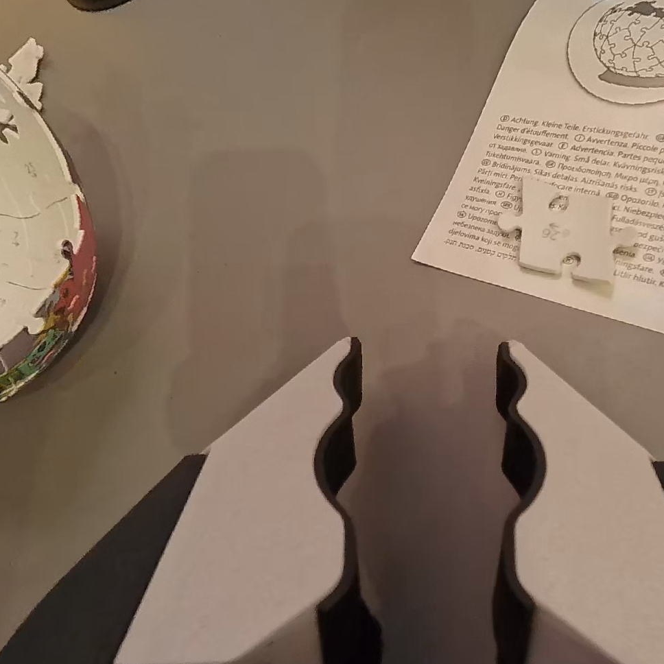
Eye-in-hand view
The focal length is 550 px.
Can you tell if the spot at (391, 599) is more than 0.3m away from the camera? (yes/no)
No
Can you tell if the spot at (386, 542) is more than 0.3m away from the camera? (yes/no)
No
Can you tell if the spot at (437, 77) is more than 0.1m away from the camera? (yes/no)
Yes
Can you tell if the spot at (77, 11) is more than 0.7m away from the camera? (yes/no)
No
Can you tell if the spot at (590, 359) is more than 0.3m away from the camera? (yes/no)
No
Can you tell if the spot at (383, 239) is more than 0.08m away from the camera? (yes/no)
Yes
